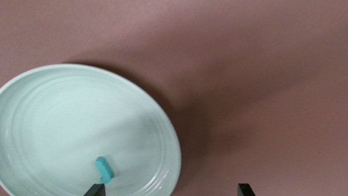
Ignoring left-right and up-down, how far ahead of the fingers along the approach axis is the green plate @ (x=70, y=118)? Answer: 2.8 inches.
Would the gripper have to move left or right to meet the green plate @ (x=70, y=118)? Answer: Left.
